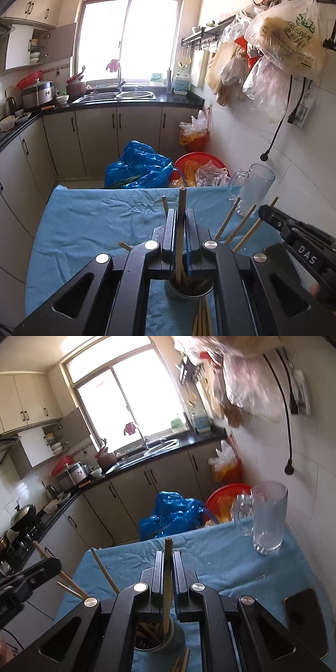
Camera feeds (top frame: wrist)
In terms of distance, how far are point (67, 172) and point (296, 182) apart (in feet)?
5.890

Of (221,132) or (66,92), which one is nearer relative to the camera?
(221,132)

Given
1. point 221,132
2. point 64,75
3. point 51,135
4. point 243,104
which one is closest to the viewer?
point 243,104

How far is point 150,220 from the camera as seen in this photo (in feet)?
1.333

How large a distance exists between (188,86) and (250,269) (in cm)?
172.6

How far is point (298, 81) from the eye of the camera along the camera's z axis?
0.360m

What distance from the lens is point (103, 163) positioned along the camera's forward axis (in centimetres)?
142.9

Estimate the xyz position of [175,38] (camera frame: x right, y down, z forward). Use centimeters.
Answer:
(4.0, -141.8, 130.6)

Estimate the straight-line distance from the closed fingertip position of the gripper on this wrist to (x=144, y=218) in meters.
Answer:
0.306

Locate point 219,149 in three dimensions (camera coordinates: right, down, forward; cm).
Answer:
(34.5, -12.2, 102.0)

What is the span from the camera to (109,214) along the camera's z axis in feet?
1.325

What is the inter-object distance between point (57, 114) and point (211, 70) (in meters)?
1.261

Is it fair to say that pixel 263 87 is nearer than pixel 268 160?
Yes

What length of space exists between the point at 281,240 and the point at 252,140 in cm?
49.5

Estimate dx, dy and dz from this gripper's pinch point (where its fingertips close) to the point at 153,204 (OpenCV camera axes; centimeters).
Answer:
(-5.5, 6.7, 32.4)

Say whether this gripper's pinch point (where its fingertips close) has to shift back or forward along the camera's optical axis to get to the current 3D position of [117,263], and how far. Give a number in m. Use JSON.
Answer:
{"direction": "back", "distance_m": 0.061}

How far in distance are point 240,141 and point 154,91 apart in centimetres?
115.4

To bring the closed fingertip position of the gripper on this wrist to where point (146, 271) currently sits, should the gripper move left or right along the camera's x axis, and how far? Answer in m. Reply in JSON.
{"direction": "left", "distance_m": 0.022}

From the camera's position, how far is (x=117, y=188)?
0.702 metres

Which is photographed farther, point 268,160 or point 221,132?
point 221,132

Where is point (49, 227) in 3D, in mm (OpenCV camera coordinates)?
(-333, 159, 328)

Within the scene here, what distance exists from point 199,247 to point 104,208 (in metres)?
0.403

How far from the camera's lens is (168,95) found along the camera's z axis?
4.831 feet

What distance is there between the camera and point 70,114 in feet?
3.604

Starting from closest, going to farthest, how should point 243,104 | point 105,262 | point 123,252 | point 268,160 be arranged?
point 105,262, point 123,252, point 268,160, point 243,104

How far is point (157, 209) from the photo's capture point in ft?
1.442

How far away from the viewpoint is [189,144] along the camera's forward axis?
3.857ft
